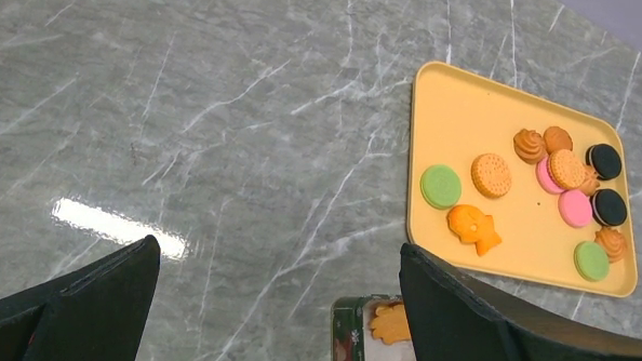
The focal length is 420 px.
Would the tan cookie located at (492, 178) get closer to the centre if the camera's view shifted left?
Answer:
No.
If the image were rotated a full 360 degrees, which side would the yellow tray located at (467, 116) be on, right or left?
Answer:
Right.
